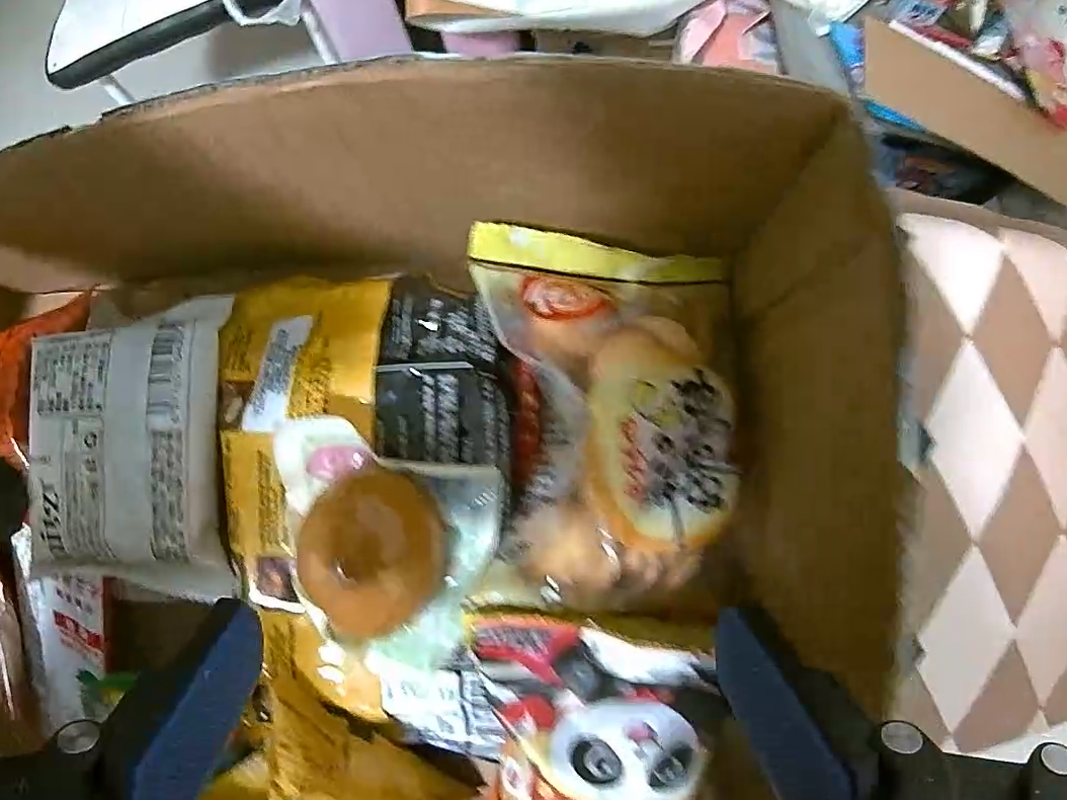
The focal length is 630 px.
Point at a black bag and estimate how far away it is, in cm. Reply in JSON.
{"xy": [441, 387], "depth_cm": 16.6}
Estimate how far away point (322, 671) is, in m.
0.170
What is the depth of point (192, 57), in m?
1.026
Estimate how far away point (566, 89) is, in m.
0.108
